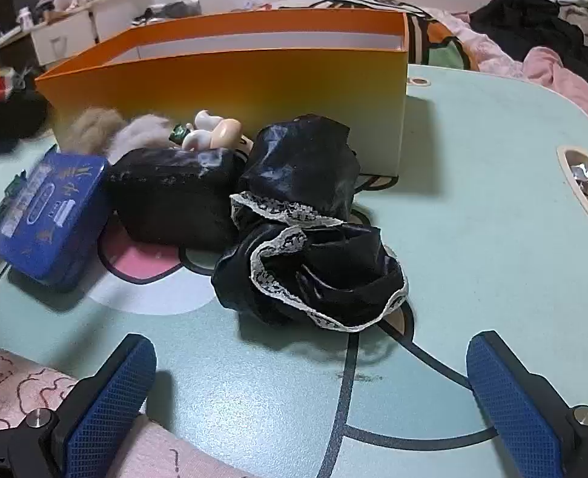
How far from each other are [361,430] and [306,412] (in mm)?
18

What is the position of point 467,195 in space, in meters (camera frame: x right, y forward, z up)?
(0.088, 0.174, 0.022)

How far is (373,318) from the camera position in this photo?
116mm

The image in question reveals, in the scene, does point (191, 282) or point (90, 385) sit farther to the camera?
point (191, 282)

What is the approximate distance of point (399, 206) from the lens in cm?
17.2

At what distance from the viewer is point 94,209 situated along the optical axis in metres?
0.15

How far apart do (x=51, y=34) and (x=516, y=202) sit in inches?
66.41

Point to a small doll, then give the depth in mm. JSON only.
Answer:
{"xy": [214, 134], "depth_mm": 161}

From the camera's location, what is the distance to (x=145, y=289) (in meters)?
0.15

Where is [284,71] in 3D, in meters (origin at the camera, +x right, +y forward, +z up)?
(-0.005, 0.165, 0.080)

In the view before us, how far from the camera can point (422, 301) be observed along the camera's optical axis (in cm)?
13.2

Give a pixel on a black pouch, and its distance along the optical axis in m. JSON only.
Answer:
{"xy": [177, 194], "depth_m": 0.141}

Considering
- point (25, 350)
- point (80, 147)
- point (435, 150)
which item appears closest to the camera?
point (25, 350)

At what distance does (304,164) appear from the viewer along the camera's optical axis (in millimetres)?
130

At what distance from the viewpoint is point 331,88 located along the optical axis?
0.538 ft

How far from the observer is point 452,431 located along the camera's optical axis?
0.10 meters

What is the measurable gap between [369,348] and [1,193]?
11.30 inches

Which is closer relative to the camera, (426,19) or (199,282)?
(199,282)

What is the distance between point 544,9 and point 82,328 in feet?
4.45
